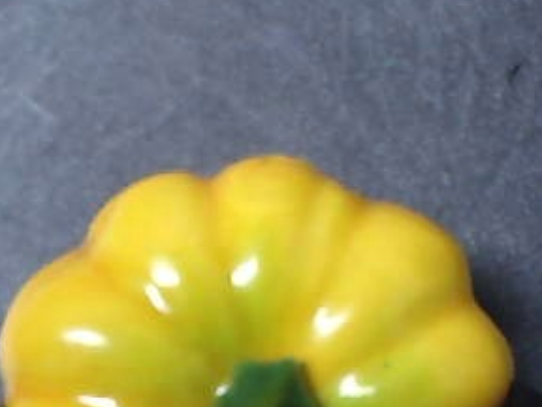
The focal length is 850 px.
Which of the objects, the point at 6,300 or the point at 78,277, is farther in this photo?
the point at 6,300

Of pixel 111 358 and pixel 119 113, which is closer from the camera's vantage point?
pixel 111 358

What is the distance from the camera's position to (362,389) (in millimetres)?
110

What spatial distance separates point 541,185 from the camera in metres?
0.168

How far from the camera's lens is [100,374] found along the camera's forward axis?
0.107 m

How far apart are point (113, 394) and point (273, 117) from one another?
81 mm

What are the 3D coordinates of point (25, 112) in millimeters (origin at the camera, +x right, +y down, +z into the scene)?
(-51, -19, 175)

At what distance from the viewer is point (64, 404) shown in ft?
0.353

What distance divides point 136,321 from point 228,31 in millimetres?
87

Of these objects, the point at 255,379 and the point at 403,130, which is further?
the point at 403,130

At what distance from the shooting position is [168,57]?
0.177m

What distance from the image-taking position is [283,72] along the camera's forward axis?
0.576ft

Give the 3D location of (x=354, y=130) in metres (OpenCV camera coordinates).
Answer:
(0.017, -0.015, 0.172)

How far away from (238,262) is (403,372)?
0.026m

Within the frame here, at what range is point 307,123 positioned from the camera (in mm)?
173

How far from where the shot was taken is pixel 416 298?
113 mm

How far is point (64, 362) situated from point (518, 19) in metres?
0.119

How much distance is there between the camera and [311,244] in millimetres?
114

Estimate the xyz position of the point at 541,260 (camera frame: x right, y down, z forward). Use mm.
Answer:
(52, 11, 165)
